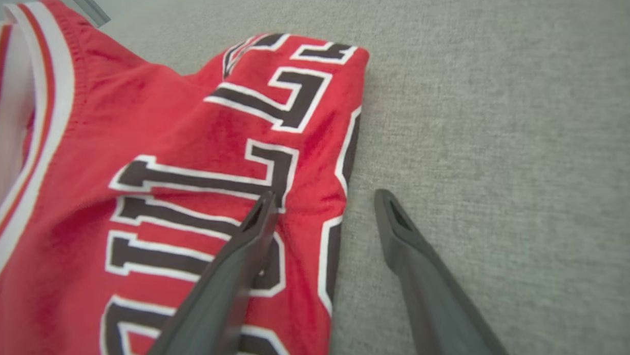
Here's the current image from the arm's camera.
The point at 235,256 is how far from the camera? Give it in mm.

Close to 76 mm.

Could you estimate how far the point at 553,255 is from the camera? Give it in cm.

Around 7.0 cm.

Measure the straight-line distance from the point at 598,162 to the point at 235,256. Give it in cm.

11.8 cm

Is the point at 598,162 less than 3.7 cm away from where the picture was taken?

no

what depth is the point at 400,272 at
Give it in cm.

Close to 7.8 cm.

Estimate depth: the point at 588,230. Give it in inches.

Maybe 2.7 in.

